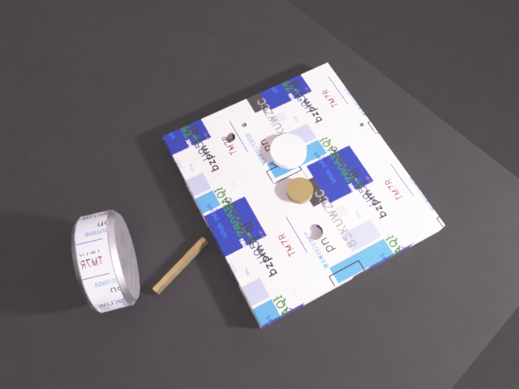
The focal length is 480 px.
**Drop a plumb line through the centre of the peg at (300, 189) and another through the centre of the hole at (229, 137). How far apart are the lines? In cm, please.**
9 centimeters.

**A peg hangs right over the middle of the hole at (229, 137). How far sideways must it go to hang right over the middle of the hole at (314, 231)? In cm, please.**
13 centimeters.

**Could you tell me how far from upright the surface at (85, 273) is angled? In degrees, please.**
64°.

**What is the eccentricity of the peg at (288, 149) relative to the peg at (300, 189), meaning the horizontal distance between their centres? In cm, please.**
4 centimeters.

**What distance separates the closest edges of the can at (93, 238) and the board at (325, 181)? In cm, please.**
7 centimeters.

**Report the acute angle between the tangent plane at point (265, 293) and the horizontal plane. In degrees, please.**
0°.

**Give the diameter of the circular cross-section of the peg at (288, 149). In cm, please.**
4 centimeters.

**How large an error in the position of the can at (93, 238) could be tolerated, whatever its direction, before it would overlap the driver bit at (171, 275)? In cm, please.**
1 centimeter.

